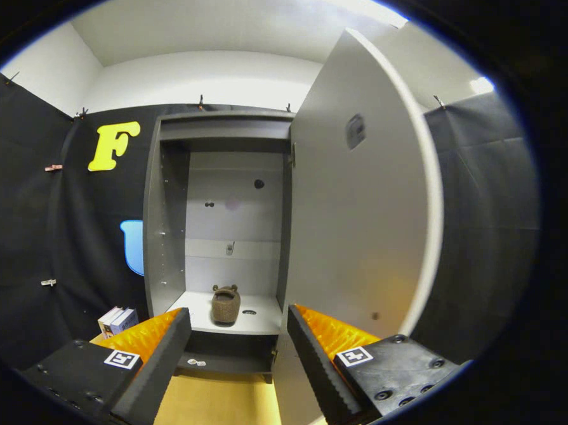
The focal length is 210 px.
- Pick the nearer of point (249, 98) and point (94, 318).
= point (94, 318)
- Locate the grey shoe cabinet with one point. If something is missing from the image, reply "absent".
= (223, 239)
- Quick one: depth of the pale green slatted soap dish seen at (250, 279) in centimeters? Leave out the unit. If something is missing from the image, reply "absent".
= absent
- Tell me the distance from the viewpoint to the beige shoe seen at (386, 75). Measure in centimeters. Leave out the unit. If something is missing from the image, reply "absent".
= absent
